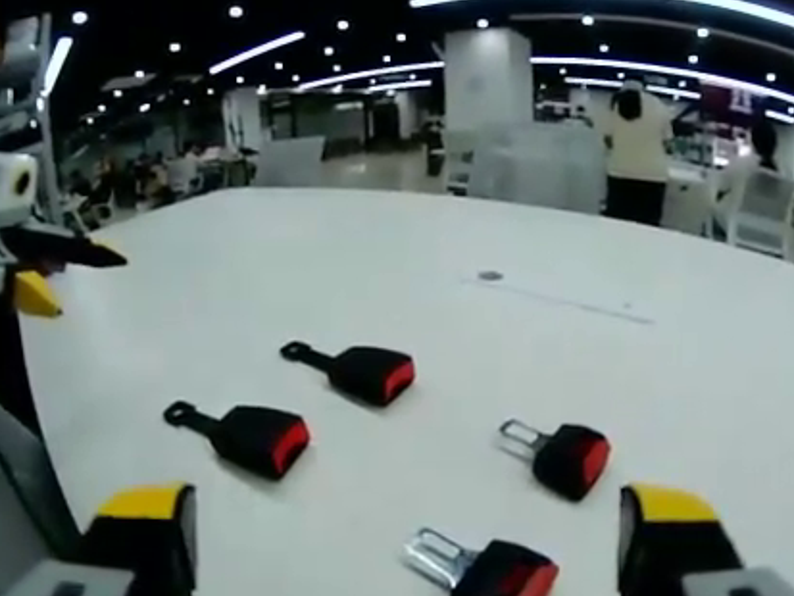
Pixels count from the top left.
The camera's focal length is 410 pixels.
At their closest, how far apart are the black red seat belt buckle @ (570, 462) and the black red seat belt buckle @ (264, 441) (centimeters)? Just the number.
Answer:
15
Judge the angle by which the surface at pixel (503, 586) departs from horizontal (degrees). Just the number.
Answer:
7
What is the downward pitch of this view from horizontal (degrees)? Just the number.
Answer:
24
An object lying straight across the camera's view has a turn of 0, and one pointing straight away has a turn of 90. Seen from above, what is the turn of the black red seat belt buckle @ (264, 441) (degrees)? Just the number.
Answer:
21
